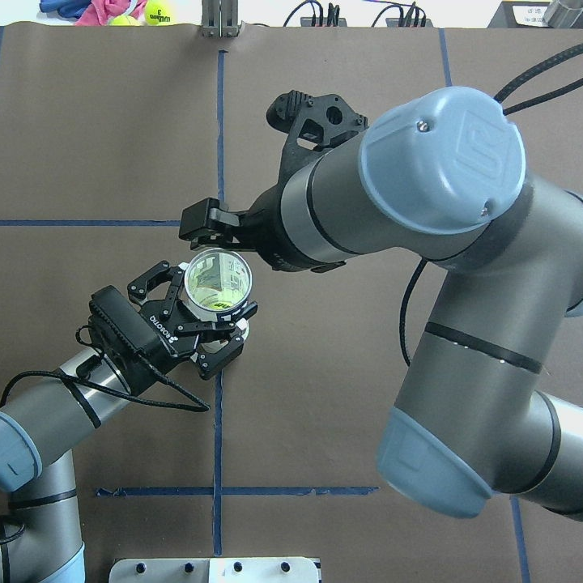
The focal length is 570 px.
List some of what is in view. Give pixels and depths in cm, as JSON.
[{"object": "steel cup", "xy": [559, 14], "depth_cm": 107.8}, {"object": "pink and blue cloth pile", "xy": [85, 12], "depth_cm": 116.0}]
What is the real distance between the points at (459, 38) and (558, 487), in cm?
91.2
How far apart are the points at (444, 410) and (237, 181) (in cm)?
64.2
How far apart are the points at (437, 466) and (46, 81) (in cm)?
91.7
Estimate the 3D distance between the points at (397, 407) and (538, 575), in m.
0.531
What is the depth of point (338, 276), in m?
0.868
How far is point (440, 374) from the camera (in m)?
0.352
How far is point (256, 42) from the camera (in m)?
1.023
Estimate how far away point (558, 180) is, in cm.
93.3
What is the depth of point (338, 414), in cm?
79.3
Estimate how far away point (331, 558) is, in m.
0.730
